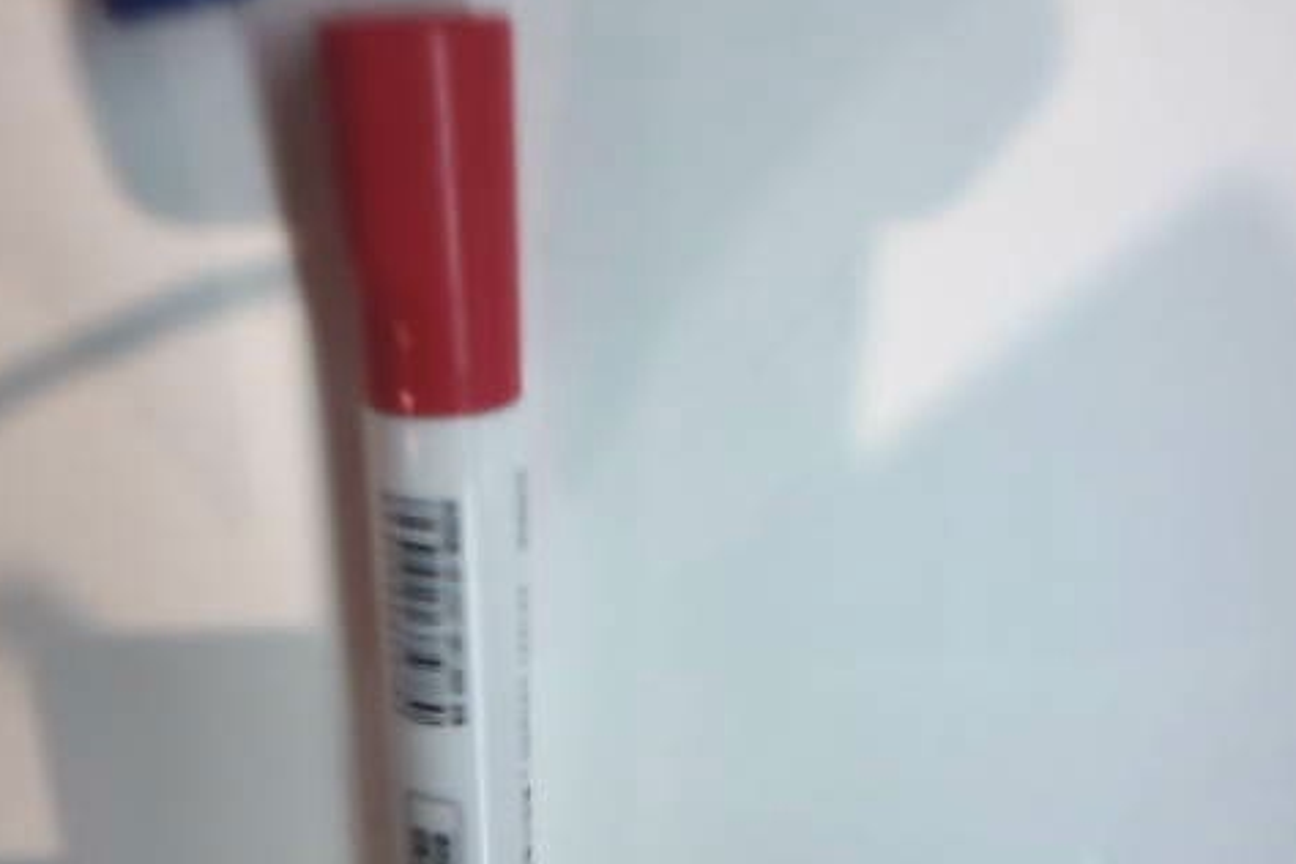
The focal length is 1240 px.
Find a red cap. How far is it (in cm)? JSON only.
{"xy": [416, 83], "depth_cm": 9.5}
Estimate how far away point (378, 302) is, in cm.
10.4
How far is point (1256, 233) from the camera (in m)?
0.117
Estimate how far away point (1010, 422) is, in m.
0.124
